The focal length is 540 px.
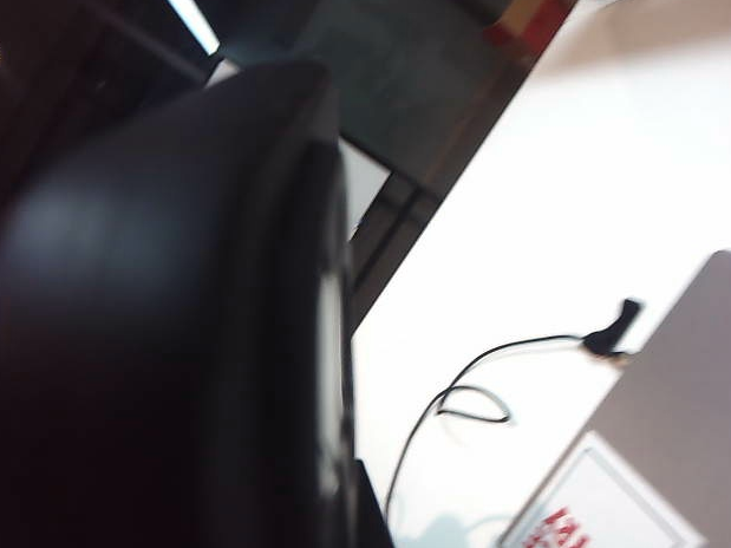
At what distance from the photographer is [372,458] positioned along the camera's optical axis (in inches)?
23.10

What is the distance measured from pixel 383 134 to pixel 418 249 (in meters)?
2.46

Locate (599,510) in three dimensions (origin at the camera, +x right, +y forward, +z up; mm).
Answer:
(124, 284, -126)

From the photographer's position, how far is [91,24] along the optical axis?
289.4 cm

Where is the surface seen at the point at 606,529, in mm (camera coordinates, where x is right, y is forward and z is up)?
(124, 274, -131)

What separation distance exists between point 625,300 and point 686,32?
30.0cm

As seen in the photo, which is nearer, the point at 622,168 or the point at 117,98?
the point at 622,168

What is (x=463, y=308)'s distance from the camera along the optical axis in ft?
1.94

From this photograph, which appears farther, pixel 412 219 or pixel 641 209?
pixel 412 219

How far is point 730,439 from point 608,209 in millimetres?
253

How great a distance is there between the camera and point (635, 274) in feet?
1.26

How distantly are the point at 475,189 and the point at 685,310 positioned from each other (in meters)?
0.47

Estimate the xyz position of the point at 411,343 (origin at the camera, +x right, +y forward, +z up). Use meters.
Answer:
(0.057, 0.662, -0.086)

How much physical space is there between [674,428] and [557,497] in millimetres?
80

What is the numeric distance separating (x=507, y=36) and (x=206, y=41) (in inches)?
63.08

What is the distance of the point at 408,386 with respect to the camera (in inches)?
23.79

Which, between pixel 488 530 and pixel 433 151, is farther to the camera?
pixel 433 151

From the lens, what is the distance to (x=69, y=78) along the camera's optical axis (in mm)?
2920

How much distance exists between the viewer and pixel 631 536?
260mm

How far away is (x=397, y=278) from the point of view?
33.18 inches

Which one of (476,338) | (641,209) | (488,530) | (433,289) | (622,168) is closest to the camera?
(488,530)

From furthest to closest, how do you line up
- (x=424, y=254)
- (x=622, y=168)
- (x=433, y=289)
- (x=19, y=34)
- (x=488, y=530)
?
1. (x=19, y=34)
2. (x=424, y=254)
3. (x=433, y=289)
4. (x=622, y=168)
5. (x=488, y=530)

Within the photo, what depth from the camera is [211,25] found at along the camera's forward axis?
2.99 metres
